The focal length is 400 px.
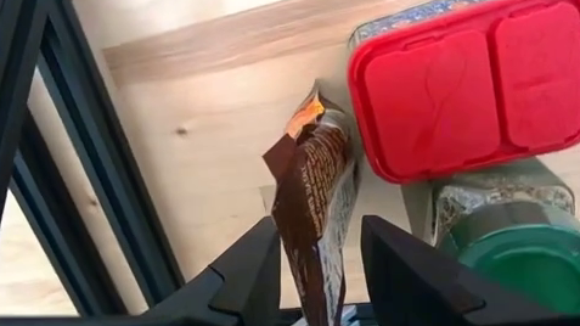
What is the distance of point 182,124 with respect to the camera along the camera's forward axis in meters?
0.221

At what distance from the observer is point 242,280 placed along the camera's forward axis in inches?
2.64

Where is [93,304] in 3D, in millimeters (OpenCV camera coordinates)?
(-134, 96, 261)

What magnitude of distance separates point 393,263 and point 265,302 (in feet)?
0.090

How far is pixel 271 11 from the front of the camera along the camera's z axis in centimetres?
19.0

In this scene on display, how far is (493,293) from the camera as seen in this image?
6.3 cm

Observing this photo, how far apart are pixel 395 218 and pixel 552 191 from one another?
112 millimetres

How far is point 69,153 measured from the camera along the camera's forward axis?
24.0 centimetres

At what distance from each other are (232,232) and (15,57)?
146 millimetres

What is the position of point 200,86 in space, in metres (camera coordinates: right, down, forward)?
(-0.048, -0.041, 0.210)

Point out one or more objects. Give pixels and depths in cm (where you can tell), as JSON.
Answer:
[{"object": "red tin", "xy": [471, 77], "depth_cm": 11.1}, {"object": "flat brown packet", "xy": [311, 206]}, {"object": "green-lidded jar", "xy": [530, 265], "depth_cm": 10.5}]

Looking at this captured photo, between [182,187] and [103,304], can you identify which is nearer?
[182,187]

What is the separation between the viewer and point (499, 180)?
0.122 meters

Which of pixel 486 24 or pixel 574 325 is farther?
pixel 486 24

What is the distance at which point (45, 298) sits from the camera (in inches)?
11.34

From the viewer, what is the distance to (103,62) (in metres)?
0.213

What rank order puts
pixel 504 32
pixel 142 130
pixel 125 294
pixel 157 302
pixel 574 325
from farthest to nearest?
pixel 125 294 → pixel 157 302 → pixel 142 130 → pixel 504 32 → pixel 574 325
